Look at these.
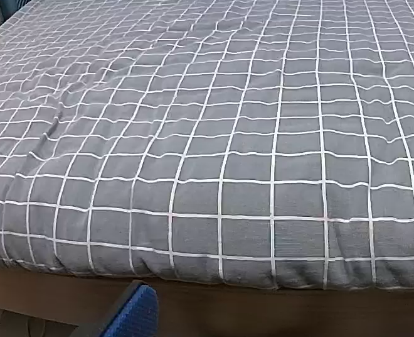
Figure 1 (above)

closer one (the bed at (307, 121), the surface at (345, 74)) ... the bed at (307, 121)
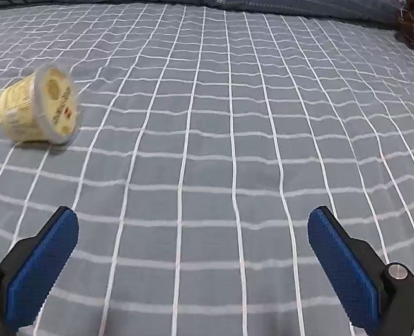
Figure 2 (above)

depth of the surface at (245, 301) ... 19.3 cm
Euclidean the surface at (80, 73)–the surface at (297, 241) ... 36.7 cm
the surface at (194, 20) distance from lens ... 57.5 cm
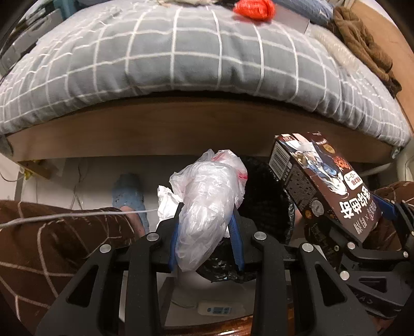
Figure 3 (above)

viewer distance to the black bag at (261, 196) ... 41.7 cm
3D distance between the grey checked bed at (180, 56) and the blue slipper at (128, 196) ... 47.1 cm
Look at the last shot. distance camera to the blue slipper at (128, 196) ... 48.3 cm
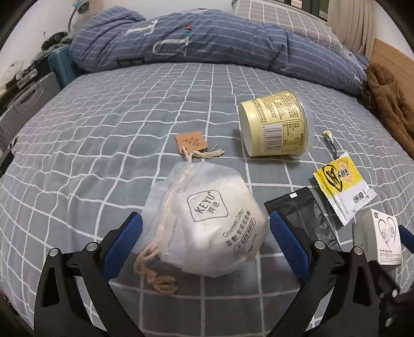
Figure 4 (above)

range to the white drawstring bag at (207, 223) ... 9.4 cm
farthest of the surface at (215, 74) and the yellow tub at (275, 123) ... the surface at (215, 74)
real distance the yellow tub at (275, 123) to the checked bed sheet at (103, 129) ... 24.9 cm
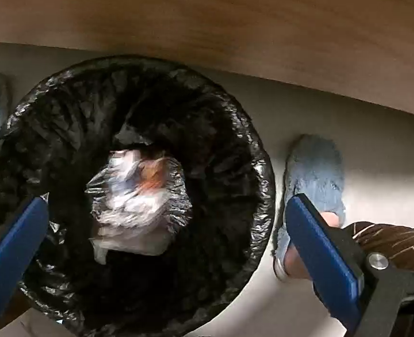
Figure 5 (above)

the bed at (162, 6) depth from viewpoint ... 17.8 cm
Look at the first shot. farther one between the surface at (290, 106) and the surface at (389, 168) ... the surface at (290, 106)
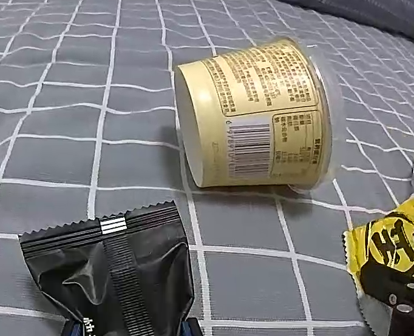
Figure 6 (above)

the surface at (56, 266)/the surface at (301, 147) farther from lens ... the surface at (301, 147)
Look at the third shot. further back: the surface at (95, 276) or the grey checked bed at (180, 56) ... the grey checked bed at (180, 56)
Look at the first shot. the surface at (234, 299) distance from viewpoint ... 42.0 cm
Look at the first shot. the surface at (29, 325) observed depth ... 89.3 cm
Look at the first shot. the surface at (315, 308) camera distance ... 40.6 cm
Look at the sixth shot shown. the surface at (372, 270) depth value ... 17.0 cm
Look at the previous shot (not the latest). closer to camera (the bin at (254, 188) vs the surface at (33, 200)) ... the surface at (33, 200)
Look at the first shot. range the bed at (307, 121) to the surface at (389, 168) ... 11.0 cm
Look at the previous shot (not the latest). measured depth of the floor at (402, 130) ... 57.7 cm
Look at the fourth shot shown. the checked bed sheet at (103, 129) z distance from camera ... 21.8 cm
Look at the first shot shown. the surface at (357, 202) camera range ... 33.5 cm
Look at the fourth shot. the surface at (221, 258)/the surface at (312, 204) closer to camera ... the surface at (221, 258)
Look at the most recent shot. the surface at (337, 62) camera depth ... 44.7 cm
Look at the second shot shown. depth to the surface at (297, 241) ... 23.1 cm
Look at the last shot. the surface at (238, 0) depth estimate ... 56.8 cm
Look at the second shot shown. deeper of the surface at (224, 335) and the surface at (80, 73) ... the surface at (80, 73)
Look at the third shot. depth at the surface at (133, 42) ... 11.5 cm
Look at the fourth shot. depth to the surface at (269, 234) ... 12.7 cm
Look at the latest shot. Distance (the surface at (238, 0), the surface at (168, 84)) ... 36.7 cm
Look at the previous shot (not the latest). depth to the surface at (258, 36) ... 20.5 cm
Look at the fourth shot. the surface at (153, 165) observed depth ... 17.0 cm
